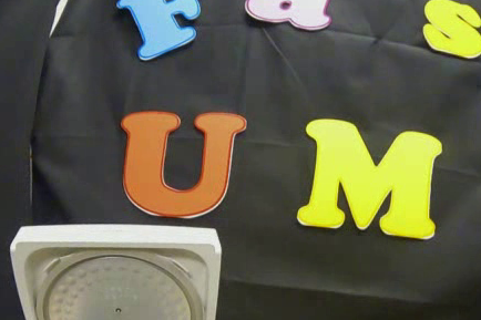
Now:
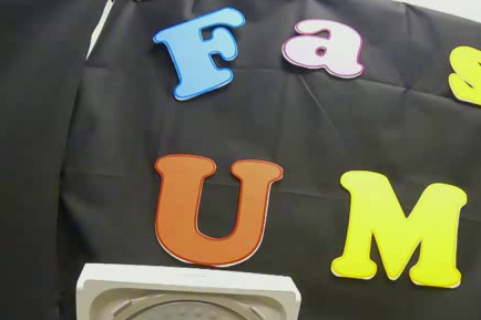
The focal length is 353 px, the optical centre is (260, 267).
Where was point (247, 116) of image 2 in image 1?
[210, 71]
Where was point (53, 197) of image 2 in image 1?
[26, 161]
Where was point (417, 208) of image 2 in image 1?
[387, 157]
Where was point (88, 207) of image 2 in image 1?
[59, 168]
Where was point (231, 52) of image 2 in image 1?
[193, 11]
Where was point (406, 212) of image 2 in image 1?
[375, 160]
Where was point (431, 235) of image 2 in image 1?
[403, 184]
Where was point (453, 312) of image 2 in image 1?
[427, 264]
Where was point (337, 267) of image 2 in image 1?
[303, 216]
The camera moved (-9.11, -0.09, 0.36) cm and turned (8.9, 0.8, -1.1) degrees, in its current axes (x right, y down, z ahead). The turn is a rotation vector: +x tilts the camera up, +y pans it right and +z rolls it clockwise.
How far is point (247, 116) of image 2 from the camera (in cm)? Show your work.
Same point in image 1: (210, 71)
Lens distortion: too large to triangulate
Depth by eye ≈ 80.2 cm
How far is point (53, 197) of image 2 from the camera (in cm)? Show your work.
Same point in image 1: (26, 161)
Lens distortion: too large to triangulate
Depth by eye ≈ 76.5 cm
